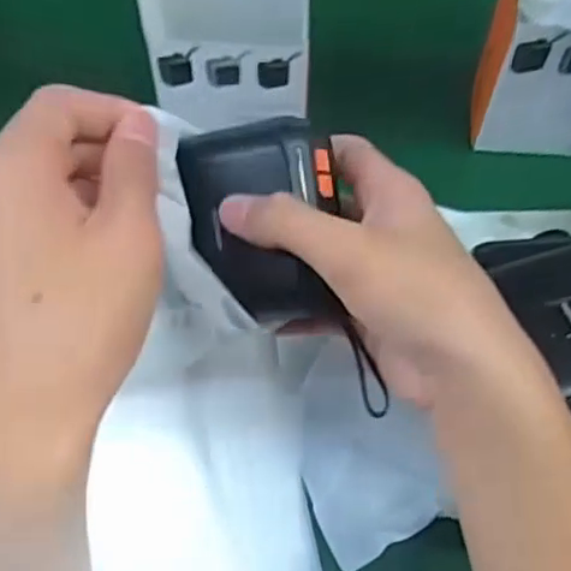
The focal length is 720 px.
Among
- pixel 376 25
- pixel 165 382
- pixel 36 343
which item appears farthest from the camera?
pixel 376 25

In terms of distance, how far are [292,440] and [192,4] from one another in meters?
0.29

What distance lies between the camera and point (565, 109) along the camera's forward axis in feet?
1.70

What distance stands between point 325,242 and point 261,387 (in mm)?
167

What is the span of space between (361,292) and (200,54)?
24.3cm

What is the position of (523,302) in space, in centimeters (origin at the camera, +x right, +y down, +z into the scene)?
(12.9, 1.1, 39.4)

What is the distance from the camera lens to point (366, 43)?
770mm

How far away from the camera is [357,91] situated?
2.548ft

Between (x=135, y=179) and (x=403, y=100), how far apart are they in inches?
21.15

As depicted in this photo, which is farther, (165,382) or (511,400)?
(165,382)

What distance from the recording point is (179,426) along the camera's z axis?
0.43m

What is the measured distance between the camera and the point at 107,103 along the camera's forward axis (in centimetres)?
29.9

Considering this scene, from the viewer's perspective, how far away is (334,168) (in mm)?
360

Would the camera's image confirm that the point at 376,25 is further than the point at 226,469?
Yes

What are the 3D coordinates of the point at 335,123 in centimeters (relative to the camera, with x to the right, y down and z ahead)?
(5.2, -16.3, 78.0)

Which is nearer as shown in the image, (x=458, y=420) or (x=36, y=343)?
(x=36, y=343)

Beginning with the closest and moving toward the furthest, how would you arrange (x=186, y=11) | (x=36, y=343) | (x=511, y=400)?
(x=36, y=343) → (x=511, y=400) → (x=186, y=11)

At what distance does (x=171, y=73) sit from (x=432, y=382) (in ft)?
0.94

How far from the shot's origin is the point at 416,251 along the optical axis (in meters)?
0.29

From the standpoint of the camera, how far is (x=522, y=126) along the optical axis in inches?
20.82

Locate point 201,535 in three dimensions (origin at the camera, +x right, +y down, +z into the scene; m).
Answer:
(-0.048, 0.143, 0.392)

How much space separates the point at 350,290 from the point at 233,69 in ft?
0.79

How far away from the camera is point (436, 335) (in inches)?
11.16
